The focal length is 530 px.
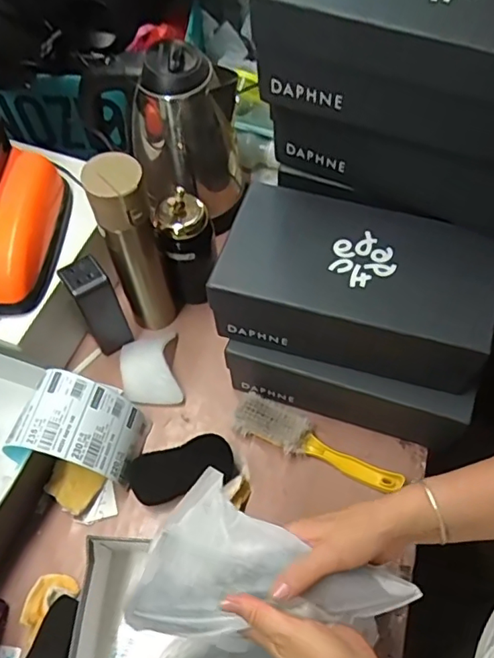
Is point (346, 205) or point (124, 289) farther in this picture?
point (124, 289)

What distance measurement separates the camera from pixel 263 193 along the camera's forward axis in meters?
0.66

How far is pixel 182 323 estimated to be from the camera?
790 mm

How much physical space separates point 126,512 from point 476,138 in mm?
543

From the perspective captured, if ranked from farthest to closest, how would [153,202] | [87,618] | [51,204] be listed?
1. [153,202]
2. [51,204]
3. [87,618]

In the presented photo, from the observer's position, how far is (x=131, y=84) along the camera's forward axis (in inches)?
29.23

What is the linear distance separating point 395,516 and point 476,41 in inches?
18.07

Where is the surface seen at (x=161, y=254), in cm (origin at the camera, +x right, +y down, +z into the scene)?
(-10.6, -7.9, 72.2)

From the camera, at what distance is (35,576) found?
601 millimetres

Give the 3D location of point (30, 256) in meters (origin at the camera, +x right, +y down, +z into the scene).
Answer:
(-0.250, -0.070, 0.671)

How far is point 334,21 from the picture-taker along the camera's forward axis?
19.85 inches

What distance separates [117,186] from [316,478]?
39.9 cm

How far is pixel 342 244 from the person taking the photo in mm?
605

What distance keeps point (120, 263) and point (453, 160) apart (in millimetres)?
392

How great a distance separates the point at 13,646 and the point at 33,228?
0.48 m

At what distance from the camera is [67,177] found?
31.61 inches

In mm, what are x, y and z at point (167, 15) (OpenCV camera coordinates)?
(-127, -491, 1038)

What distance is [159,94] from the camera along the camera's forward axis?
0.73m

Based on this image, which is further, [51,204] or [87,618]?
[51,204]

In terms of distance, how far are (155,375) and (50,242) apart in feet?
0.66

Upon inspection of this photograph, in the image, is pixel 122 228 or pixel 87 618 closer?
pixel 87 618

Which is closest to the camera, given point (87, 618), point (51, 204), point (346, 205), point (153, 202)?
point (87, 618)

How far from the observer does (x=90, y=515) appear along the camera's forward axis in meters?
0.63
